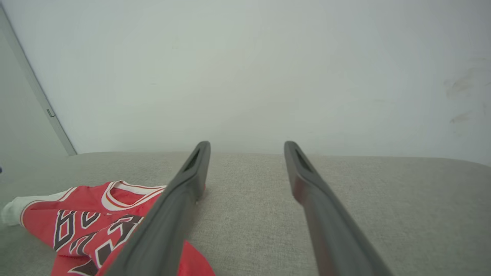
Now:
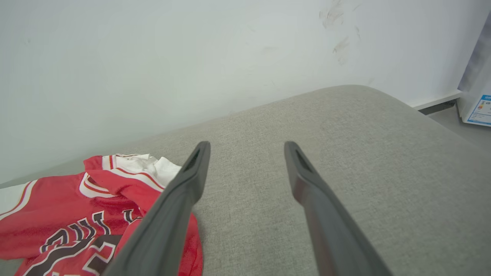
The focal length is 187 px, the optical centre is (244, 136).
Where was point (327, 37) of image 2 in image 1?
[447, 106]
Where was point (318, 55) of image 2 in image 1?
[432, 121]
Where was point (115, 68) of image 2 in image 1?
[233, 87]
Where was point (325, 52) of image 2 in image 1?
[441, 120]
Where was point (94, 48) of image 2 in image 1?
[225, 68]
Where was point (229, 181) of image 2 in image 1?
hidden
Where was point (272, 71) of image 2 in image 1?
[376, 124]
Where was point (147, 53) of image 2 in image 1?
[265, 82]
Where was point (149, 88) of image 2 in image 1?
[253, 110]
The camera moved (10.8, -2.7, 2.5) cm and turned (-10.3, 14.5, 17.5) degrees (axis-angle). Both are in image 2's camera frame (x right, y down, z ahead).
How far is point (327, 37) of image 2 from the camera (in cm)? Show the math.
Same point in image 1: (447, 106)
Lens distortion: too large to triangulate
Estimated depth ~ 50.0 cm
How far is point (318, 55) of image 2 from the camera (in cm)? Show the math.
Same point in image 1: (432, 121)
Lens distortion: too large to triangulate
Estimated depth ~ 52.4 cm
